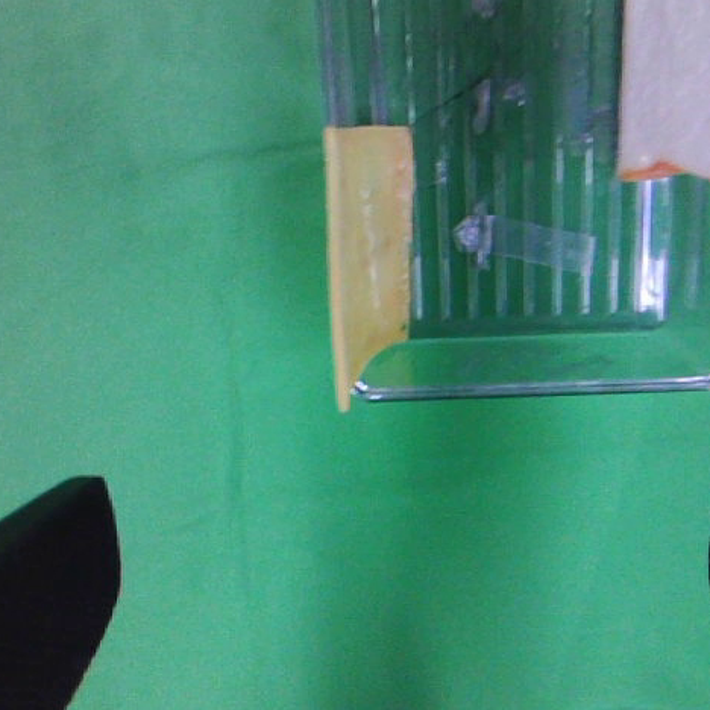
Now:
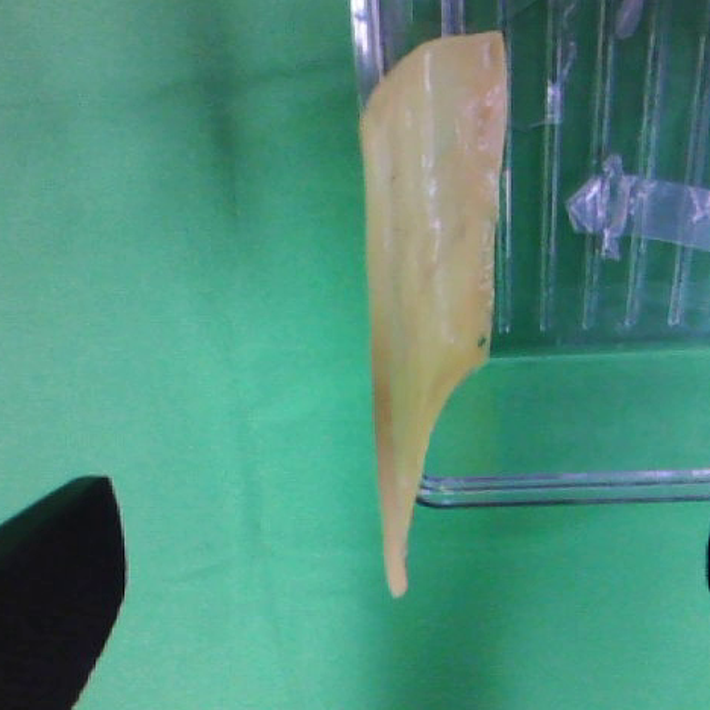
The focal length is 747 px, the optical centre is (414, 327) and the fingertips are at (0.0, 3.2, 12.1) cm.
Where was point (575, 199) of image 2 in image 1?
[458, 230]
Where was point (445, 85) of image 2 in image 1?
[374, 154]
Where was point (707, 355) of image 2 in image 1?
[553, 338]
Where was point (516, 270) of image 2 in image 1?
[424, 277]
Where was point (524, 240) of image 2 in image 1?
[428, 257]
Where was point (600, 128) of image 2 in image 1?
[470, 187]
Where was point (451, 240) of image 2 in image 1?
[380, 248]
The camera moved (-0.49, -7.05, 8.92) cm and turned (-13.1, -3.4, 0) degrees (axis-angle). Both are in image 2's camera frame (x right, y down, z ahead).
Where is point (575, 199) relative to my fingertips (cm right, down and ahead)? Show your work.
Same point in image 1: (458, 230)
Lens distortion: small
Corrected for the turn = (458, 230) rotated by (13.1, 3.4, 0) degrees = (507, 47)
Shift in y = 47 - 199 = -152 px
Pixels from centre = 47 - 327 = -280 px
Depth = (focal length * move down - pixels from centre * move ahead) / shift = (747 * (-7.05) - (-280) * 8.92) / (-152) = (-5266.35 - (-2497.6)) / (-152) = -2768.75 / (-152) = 18.2 cm
Right of the camera = (x - centre x) * depth / focal length = (575 - 414) * 18.2 / 747 = 3.9 cm
Down from the camera = (y - centre y) * depth / focal length = (199 - 327) * 18.2 / 747 = -3.1 cm
From the fingertips = (right, down, depth) - fingertips = (3.9, -3.1, 18.2) - (0.0, 3.2, 12.1) = (3.9, -6.3, 6.1) cm
Between the fingers? no
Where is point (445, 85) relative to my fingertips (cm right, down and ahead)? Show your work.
Same point in image 1: (374, 154)
Lens distortion: small
Corrected for the turn = (374, 154) rotated by (13.1, 3.4, 0) degrees = (417, -39)
Shift in y = -39 - 85 = -124 px
Pixels from centre = -39 - 327 = -366 px
Depth = (focal length * move down - pixels from centre * move ahead) / shift = (747 * (-7.05) - (-366) * 8.92) / (-124) = (-5266.35 - (-3264.72)) / (-124) = -2001.63 / (-124) = 16.1 cm
Right of the camera = (x - centre x) * depth / focal length = (445 - 414) * 16.1 / 747 = 0.7 cm
Down from the camera = (y - centre y) * depth / focal length = (85 - 327) * 16.1 / 747 = -5.2 cm
From the fingertips = (right, down, depth) - fingertips = (0.7, -5.2, 16.1) - (0.0, 3.2, 12.1) = (0.7, -8.4, 4.0) cm
Between the fingers? no
